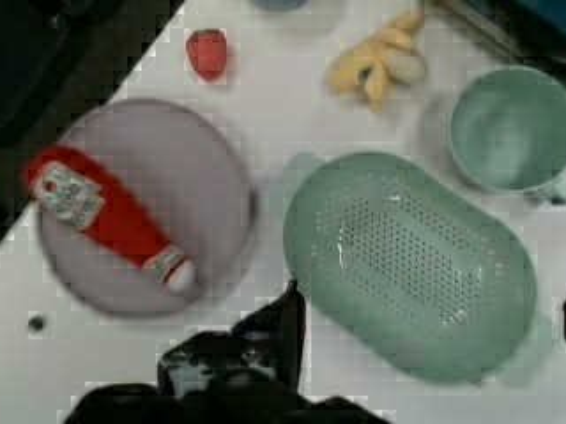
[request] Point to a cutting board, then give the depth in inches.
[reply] I can't spot any cutting board.
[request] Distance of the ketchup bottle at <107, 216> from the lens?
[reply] 21.1 inches.
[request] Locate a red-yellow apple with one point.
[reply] The camera can't see the red-yellow apple from here.
